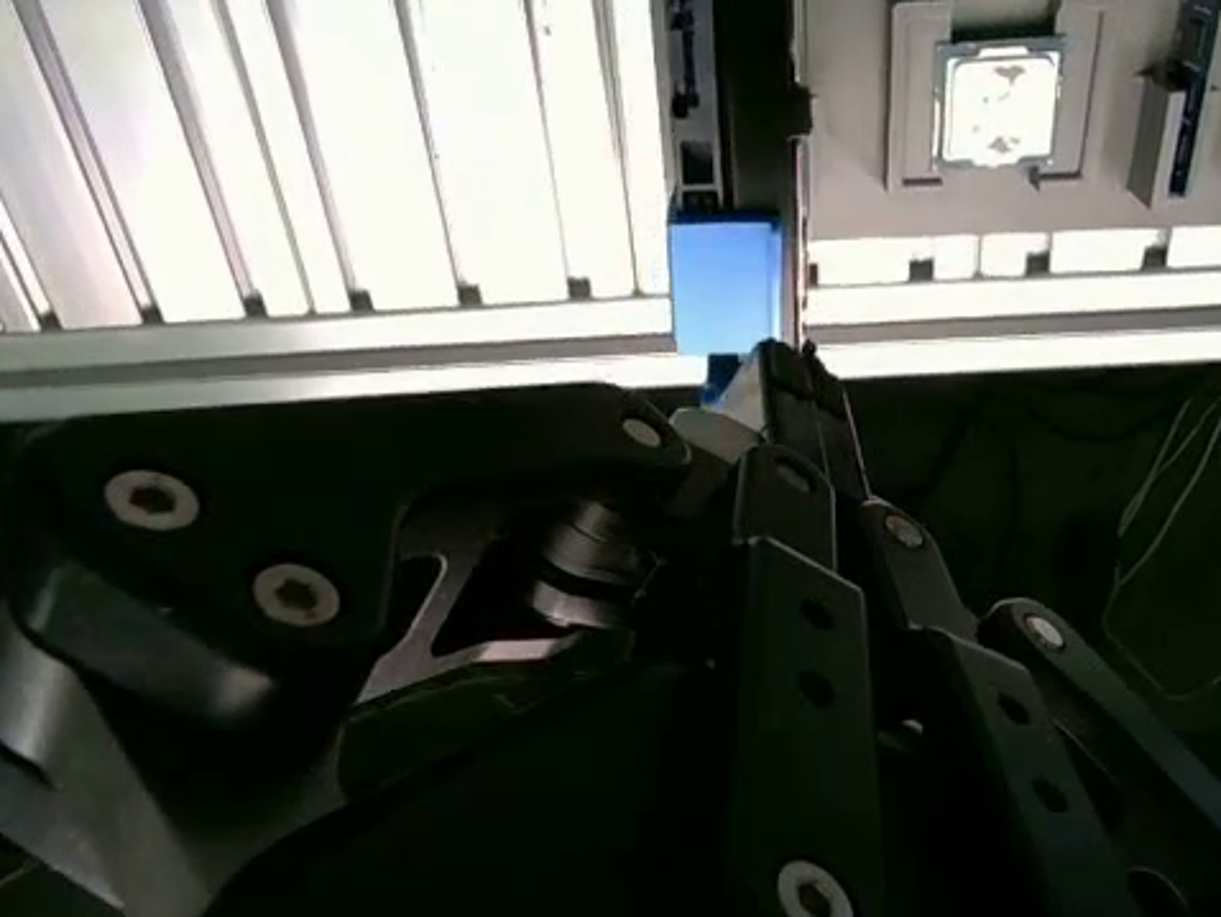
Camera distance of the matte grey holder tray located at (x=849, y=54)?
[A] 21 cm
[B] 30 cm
B
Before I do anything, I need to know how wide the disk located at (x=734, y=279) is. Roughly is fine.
2 cm
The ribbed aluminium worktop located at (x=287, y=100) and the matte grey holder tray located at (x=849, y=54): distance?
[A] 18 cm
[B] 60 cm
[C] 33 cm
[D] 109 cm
A
